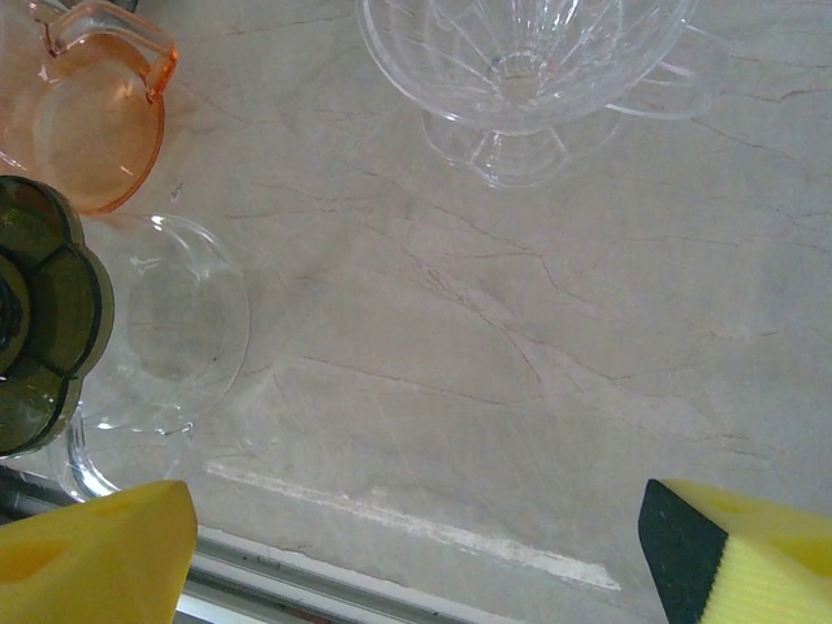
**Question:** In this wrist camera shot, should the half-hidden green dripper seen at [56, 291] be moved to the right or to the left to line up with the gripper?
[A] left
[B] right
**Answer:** [B] right

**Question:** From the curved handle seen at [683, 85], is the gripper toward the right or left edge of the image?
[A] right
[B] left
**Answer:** [B] left

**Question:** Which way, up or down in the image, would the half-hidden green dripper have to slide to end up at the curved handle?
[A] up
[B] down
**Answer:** [A] up

